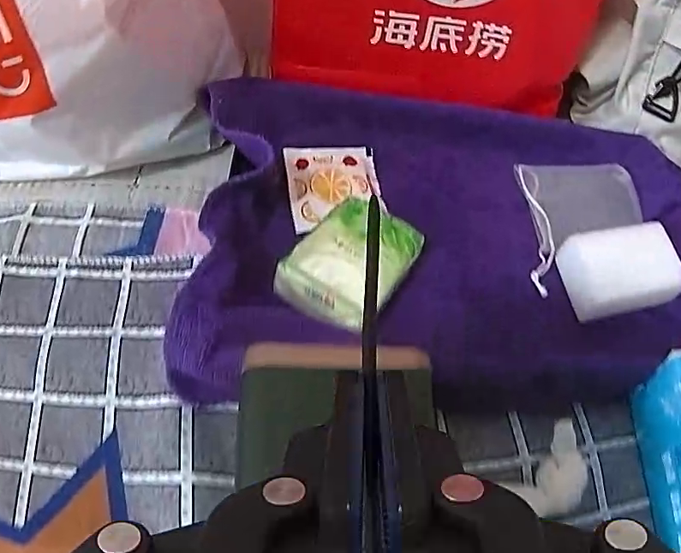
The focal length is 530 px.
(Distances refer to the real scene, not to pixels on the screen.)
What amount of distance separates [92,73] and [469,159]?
263 millimetres

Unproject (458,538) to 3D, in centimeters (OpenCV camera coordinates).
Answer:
(1.7, 4.0, 7.1)

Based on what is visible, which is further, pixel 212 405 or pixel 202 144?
pixel 202 144

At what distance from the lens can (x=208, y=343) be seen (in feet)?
0.750

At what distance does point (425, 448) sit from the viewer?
9.1cm

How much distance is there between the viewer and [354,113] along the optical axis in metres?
0.360

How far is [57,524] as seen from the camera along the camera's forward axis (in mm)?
205

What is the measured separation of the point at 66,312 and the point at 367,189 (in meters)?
0.204

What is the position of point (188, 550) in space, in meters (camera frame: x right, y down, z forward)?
(-0.024, 0.043, 0.072)

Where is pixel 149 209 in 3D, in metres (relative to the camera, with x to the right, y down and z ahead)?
(-0.122, -0.042, 0.319)

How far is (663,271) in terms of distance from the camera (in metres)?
0.290

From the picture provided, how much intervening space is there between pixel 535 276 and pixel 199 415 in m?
0.217

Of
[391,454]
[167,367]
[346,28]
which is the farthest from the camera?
[346,28]

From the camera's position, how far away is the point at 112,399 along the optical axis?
0.815ft

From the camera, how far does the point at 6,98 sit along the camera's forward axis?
0.236 meters

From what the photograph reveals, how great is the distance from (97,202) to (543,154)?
0.325 meters

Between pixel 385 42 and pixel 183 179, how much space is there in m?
0.165

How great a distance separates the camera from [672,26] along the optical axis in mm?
324

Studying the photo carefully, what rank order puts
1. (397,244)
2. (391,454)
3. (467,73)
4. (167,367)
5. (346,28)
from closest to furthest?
(391,454)
(167,367)
(397,244)
(346,28)
(467,73)

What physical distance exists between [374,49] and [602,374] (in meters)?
0.253

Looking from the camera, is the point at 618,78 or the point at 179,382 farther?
the point at 618,78

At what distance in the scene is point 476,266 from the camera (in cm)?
32.1

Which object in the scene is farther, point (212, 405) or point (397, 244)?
point (397, 244)
